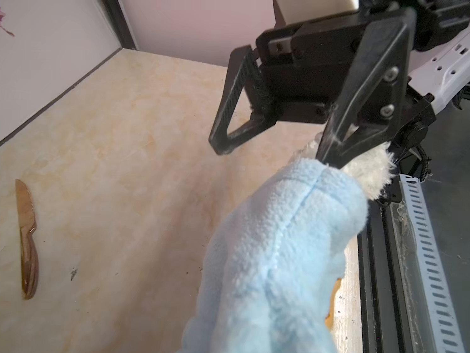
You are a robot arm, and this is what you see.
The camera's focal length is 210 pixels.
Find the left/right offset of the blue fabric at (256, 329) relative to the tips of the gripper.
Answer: Left: 0.2 centimetres
